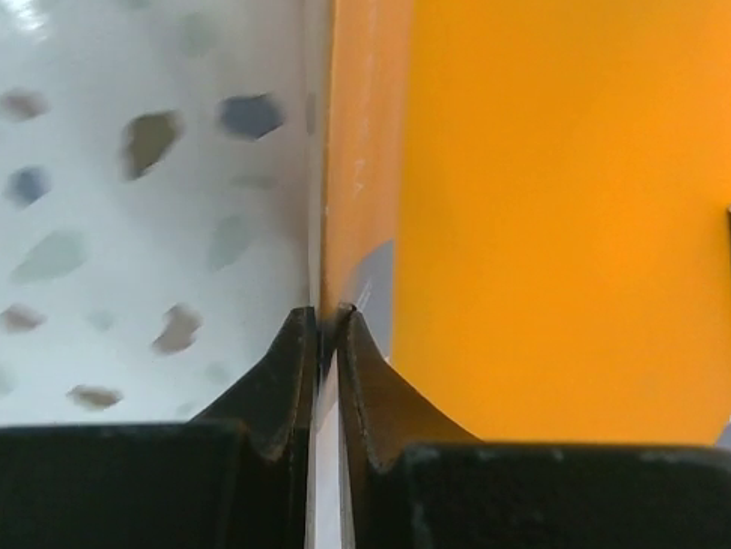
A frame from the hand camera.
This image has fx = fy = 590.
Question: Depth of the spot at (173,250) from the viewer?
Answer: Roughly 16.3 cm

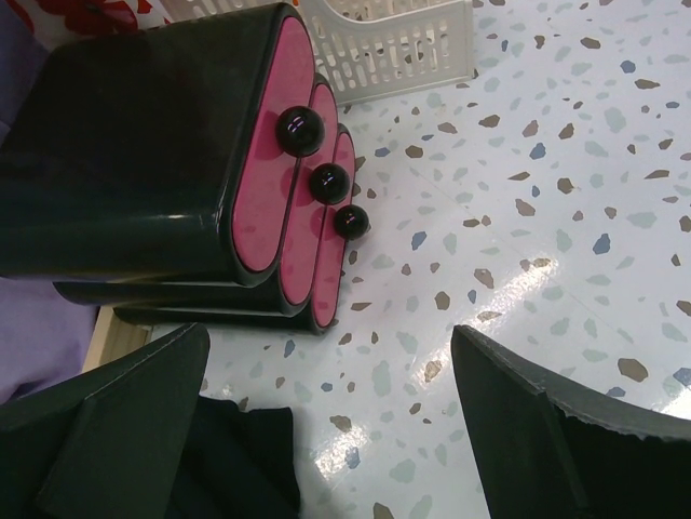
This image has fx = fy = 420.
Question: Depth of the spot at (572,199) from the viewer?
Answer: Roughly 35.1 cm

